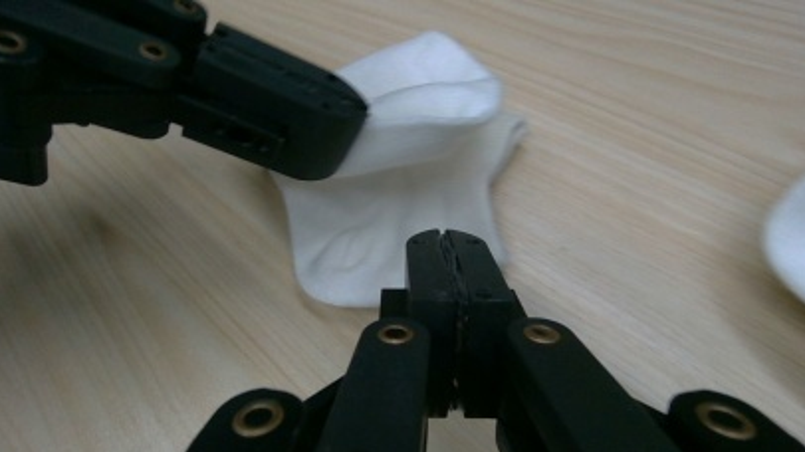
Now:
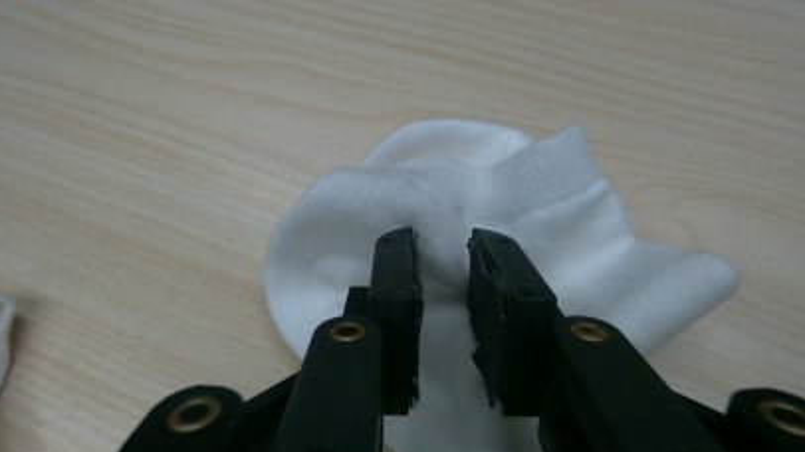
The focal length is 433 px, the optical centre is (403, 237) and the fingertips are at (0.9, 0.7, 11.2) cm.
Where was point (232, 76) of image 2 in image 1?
[618, 49]
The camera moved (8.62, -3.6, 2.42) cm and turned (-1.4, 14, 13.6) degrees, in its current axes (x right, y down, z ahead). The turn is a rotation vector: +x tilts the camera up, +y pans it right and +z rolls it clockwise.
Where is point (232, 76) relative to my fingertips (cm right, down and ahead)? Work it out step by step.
In image 1: (618, 49)
Lens distortion: small
Without the rotation = (618, 49) rotated by (1.4, -14, -13.6) degrees = (454, 20)
Parallax in x = 454 − 232 = 222 px
Pixels from centre = 454 − 403 = 51 px
Depth = (focal length × move right − pixels from centre × move ahead) / parallax = (433 × 8.62 − 51 × 2.42) / 222 = (3732.46 − 123.42) / 222 = 3609.04 / 222 = 16.3 cm
Right of the camera = (x − centre x) × depth / focal length = (232 − 403) × 16.3 / 433 = -6.4 cm
Down from the camera = (y − centre y) × depth / focal length = (76 − 237) × 16.3 / 433 = -6.1 cm
From the fingertips = (right, down, depth) − fingertips = (-6.4, -6.1, 16.3) − (0.9, 0.7, 11.2) = (-7.3, -6.8, 5.1) cm
Between the fingers? no
